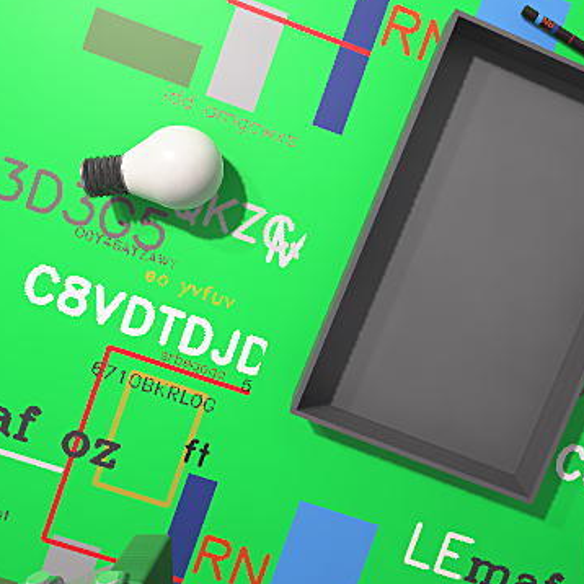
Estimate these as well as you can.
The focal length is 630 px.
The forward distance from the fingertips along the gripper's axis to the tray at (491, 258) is 284 mm.
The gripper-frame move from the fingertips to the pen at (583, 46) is 138 mm right, 184 mm up and 286 mm forward.
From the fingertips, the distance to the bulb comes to 275 mm.
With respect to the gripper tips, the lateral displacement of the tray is 79 mm right.
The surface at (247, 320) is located 288 mm from the end effector's fingertips.
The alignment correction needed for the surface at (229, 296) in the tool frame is 100 mm left and 17 mm up.
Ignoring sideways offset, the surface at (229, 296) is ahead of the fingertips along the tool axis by 274 mm.
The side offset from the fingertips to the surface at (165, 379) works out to 144 mm left.
